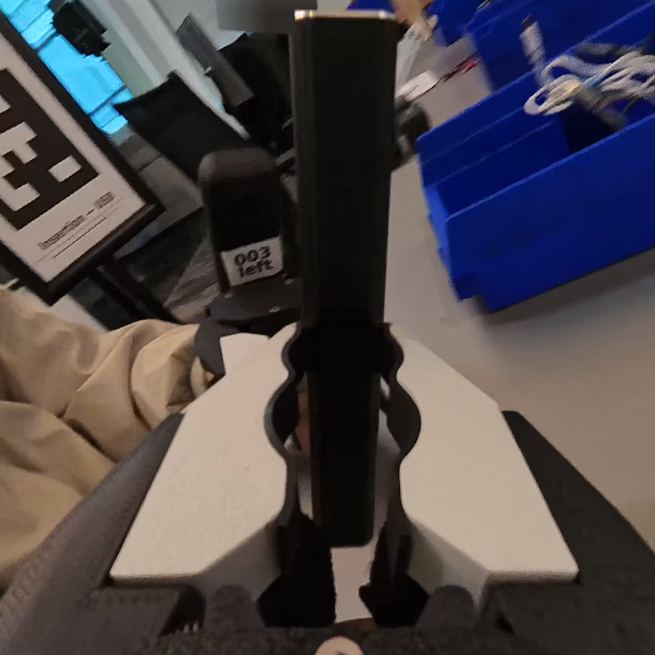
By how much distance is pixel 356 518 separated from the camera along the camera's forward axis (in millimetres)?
147

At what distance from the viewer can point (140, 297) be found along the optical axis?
72.6 centimetres

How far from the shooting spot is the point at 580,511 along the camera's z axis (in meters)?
0.067

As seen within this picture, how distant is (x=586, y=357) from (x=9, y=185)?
2.283 ft

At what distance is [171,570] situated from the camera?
0.200 ft

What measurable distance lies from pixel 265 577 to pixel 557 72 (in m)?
0.509

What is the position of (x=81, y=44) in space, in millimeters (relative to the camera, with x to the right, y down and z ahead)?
(-1719, -1946, 3344)

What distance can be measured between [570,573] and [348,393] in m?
0.080

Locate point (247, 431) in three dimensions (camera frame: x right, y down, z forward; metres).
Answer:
(-0.016, 0.022, 0.088)

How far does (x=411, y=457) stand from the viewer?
8.0 cm

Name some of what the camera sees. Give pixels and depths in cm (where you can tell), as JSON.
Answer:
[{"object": "hub", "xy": [343, 217], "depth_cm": 11.1}, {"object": "coiled white cable", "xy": [594, 80]}]

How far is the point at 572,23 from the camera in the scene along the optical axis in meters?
0.743

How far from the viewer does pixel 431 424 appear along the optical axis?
0.288 feet

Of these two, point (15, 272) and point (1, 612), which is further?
point (15, 272)

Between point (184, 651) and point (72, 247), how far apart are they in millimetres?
702

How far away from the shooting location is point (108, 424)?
16.06 inches
